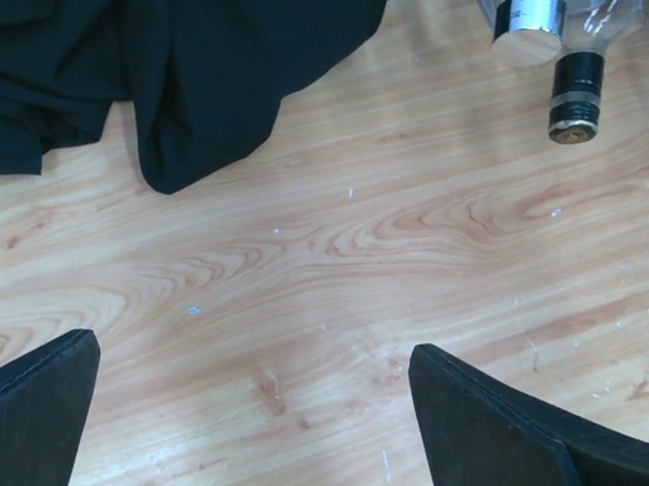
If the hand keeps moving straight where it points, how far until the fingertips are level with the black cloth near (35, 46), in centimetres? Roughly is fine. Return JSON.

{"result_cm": 24}

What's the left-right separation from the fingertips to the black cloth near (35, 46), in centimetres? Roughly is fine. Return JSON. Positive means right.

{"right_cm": -14}

